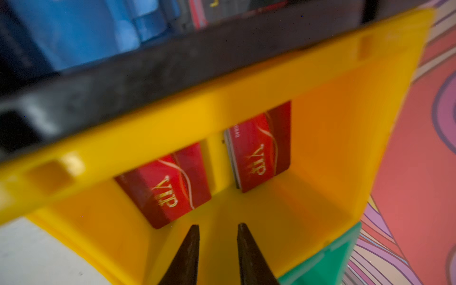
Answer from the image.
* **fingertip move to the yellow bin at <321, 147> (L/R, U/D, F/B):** Right by 7.4 centimeters, up by 3.3 centimeters, forward by 3.7 centimeters.
